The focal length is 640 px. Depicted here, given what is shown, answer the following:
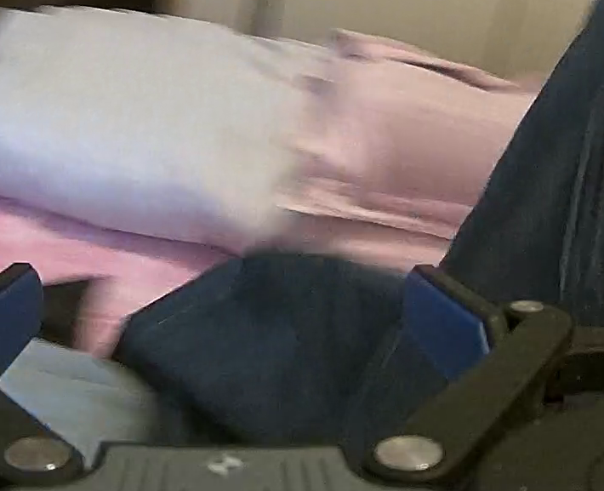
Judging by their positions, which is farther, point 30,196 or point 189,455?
point 30,196

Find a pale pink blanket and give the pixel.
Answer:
[394,133]

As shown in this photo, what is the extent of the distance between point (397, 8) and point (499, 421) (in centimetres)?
232.7

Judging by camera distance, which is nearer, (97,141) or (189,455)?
(189,455)

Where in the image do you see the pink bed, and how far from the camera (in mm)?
(38,243), 853 mm

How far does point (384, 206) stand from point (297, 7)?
1.624 metres

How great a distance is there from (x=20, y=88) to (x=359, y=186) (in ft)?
1.874

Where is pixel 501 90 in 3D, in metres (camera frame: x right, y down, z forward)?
(0.335, -0.246, 0.992)

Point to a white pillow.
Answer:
(89, 124)

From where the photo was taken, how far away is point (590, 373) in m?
0.096

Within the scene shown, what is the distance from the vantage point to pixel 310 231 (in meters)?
0.840

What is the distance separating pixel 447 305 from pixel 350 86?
814 millimetres

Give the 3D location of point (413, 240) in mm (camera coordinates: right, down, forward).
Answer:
(145, -5, 825)

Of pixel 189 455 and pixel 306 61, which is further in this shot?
pixel 306 61

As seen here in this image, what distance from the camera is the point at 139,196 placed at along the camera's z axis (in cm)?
85.0

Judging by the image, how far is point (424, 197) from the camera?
2.700 ft

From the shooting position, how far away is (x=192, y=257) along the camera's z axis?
928mm

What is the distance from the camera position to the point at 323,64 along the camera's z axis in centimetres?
127.0

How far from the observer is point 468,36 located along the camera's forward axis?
7.386 feet

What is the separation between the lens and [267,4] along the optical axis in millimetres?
2225
